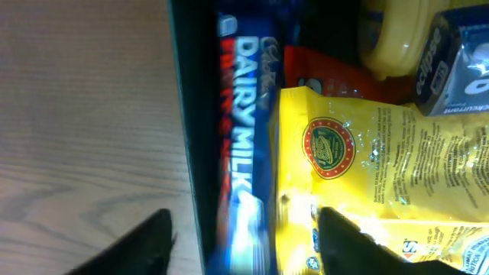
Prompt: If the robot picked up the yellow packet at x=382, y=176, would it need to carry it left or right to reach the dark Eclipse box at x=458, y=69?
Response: right

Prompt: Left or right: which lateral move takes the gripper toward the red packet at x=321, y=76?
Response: right

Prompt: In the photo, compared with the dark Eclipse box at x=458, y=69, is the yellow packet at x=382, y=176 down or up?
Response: down

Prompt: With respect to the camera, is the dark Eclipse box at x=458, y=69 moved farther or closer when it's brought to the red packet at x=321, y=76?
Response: farther

